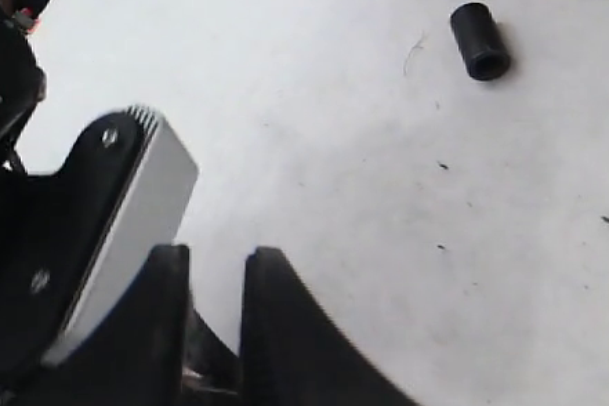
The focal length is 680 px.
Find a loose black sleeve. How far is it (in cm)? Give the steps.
Position in the image: (479, 40)
Endpoints: (466, 4), (494, 80)
Size in pixels = sqrt((494 - 466)^2 + (80 - 4)^2) = 81 px
True size: about 3.8 cm
Distance = focal length * true size / size in pixels = 680 * 3.8 / 81 = 31.9 cm
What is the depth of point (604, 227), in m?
0.233
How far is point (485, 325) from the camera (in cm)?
24.0
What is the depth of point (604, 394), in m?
0.206
